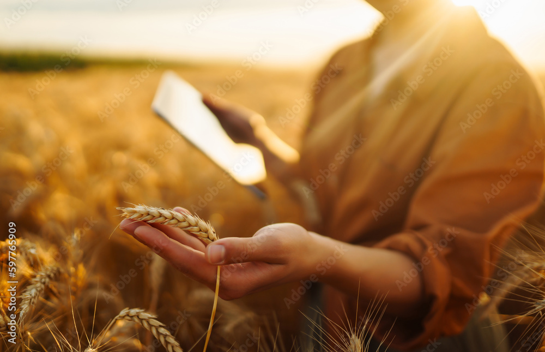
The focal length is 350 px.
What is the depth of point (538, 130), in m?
0.37
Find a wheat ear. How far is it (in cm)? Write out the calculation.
Position in the image: (173, 220)
Opposite edges: (119, 207), (215, 232)
Apparent span = sqrt((215 - 119)^2 + (232 - 207)^2) = 99 px
True span ≈ 8.0 cm
Distance from the camera = focal length * true span / apparent span = 350 * 8.0 / 99 = 28.3 cm
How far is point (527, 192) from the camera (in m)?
0.38
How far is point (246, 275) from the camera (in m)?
0.31
